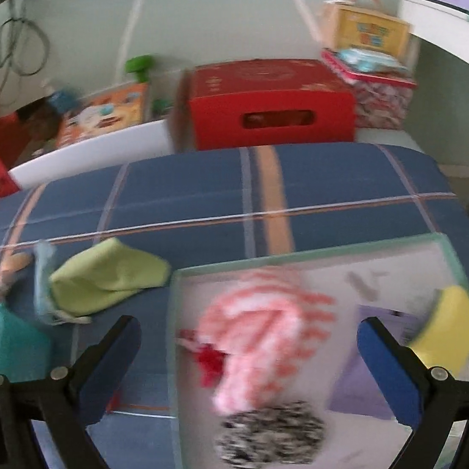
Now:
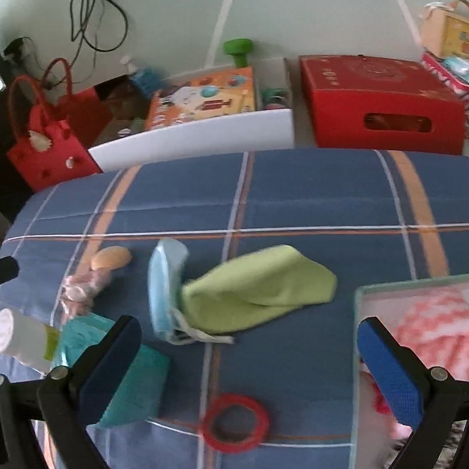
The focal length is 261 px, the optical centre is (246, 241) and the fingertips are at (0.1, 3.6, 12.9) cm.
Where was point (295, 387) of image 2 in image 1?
[136, 361]
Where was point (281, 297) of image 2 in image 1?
[120, 283]
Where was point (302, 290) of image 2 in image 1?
[135, 276]
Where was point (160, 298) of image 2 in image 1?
[39, 288]
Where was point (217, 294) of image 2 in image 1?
[70, 281]
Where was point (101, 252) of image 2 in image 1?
[10, 258]
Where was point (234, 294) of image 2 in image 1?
[86, 281]
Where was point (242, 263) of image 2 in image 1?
[82, 255]
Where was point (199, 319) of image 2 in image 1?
[63, 303]
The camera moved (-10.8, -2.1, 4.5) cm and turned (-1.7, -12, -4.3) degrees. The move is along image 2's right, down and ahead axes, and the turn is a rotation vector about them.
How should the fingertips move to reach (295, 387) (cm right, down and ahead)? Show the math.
In image 1: (136, 361)
Lens distortion: too large to triangulate
Estimated depth ≈ 19.4 cm
Right of the camera ≈ 4.2 cm
Down from the camera ≈ 12.4 cm
Offset = (right, down, depth) - fingertips = (4.2, 12.4, 19.4) - (0.1, 3.6, 12.9) = (4.1, 8.8, 6.5) cm
Between the fingers? no
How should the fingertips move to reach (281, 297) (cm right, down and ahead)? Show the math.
In image 1: (120, 283)
Lens distortion: too large to triangulate
Estimated depth ≈ 22.1 cm
Right of the camera = (x - centre x) * depth / focal length = (281 - 246) * 22.1 / 261 = 3.0 cm
Down from the camera = (y - centre y) * depth / focal length = (297 - 241) * 22.1 / 261 = 4.7 cm
Offset = (right, down, depth) - fingertips = (3.0, 4.7, 22.1) - (0.1, 3.6, 12.9) = (2.9, 1.1, 9.2) cm
Between the fingers? no
